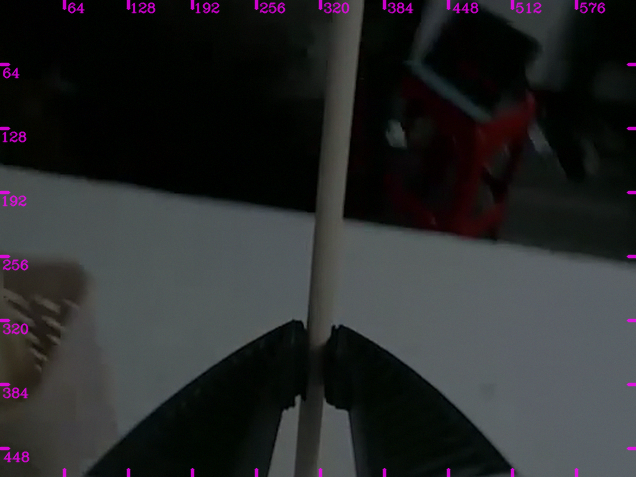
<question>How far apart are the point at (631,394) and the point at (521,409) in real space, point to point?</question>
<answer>9.9 cm or so.</answer>
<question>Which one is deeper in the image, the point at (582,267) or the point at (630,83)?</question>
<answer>It would be the point at (630,83).</answer>
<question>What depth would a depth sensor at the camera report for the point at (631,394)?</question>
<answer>40.8 cm from the camera.</answer>
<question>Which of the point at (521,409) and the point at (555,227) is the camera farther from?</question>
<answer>the point at (555,227)</answer>
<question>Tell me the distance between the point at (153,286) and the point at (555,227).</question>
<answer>Straight line: 141.1 cm.</answer>
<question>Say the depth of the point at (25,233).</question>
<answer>It's 42.2 cm away.</answer>
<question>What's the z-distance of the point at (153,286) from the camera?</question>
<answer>Around 40.9 cm.</answer>
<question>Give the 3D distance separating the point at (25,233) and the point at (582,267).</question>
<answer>Roughly 47.7 cm in a straight line.</answer>
